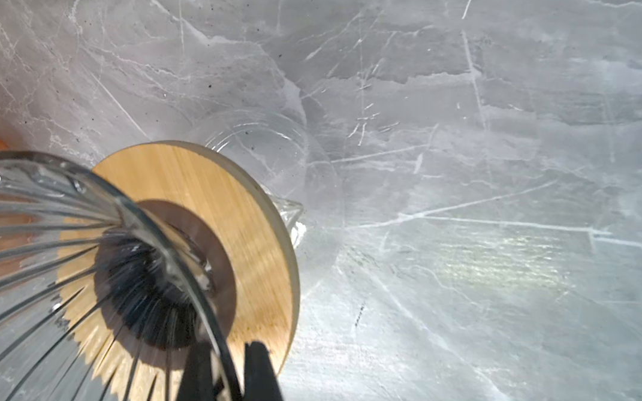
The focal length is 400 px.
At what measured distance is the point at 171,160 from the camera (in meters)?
0.137

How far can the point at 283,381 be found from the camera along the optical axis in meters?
0.286

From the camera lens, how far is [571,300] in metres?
0.252

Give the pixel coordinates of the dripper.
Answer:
(25, 283)

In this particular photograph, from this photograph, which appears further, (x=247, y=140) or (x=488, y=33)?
(x=247, y=140)

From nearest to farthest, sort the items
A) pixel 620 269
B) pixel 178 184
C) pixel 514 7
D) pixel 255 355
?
pixel 255 355, pixel 178 184, pixel 514 7, pixel 620 269

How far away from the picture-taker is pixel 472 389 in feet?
0.882

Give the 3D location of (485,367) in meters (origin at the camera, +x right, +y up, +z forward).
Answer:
(0.087, -0.084, 0.265)

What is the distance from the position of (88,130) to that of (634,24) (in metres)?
0.330

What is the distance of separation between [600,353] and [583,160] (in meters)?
0.093

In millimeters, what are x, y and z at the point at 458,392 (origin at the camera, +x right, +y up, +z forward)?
(73, -99, 270)

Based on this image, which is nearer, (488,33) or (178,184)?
(178,184)

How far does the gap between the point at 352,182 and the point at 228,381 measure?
0.594 ft

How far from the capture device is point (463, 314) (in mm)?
261

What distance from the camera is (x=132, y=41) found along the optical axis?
0.255 meters

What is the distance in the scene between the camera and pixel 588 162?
0.777 ft

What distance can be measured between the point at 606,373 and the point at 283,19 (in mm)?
248

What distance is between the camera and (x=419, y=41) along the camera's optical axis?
0.234 meters
